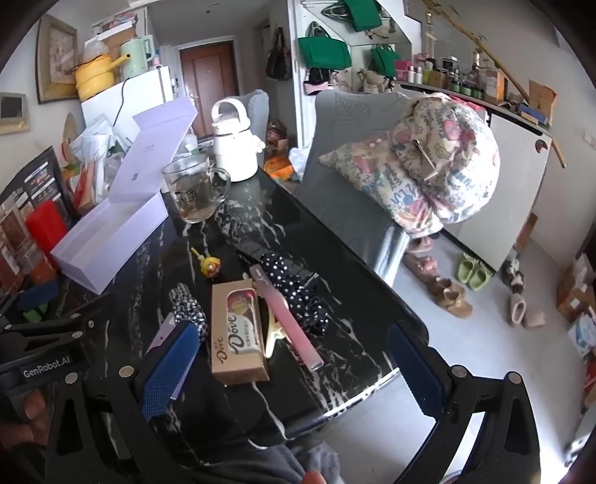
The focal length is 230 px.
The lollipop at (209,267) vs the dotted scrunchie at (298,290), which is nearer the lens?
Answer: The closer one is the dotted scrunchie.
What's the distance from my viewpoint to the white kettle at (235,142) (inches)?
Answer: Its depth is about 17.5in.
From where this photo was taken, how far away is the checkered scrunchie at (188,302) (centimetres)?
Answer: That's 21.9cm.
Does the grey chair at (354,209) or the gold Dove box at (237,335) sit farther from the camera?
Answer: My answer is the grey chair.
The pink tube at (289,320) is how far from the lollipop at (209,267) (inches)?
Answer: Around 5.3in, point to point.
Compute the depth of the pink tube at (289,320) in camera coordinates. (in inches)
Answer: Approximately 7.9in.
